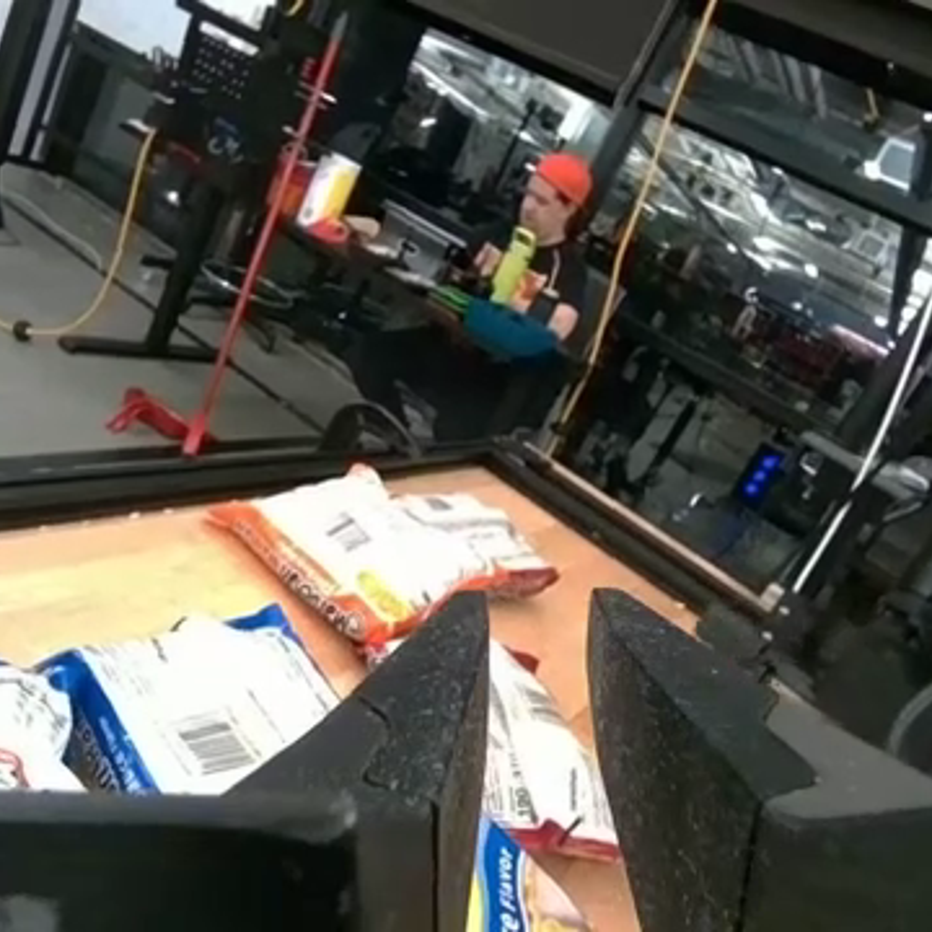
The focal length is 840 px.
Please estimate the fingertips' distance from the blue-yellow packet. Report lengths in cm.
Approximately 20.6 centimetres
